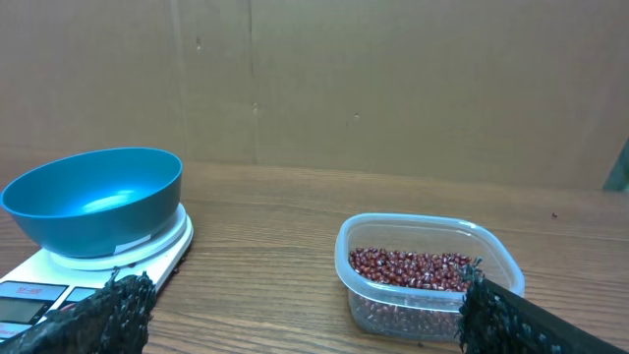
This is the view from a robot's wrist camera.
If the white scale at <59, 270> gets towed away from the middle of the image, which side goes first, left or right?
left
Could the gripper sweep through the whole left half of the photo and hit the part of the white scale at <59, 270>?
yes
